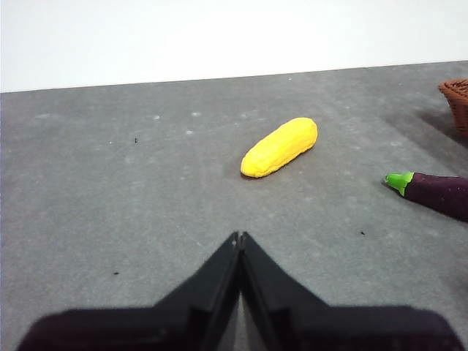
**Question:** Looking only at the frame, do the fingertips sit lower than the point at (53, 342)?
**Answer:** No.

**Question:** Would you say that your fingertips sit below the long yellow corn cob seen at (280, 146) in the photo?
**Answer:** Yes.

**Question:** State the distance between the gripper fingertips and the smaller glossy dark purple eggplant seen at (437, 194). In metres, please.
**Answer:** 0.271m.

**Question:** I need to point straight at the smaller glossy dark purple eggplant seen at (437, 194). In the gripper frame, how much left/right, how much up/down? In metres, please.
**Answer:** 0.192m to the right, 0.058m down.

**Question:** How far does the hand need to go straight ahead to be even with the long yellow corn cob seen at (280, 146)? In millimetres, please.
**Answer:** 256mm.

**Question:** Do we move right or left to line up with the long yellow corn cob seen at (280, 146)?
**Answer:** Right.

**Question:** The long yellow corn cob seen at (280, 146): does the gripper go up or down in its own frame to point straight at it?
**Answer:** Down.

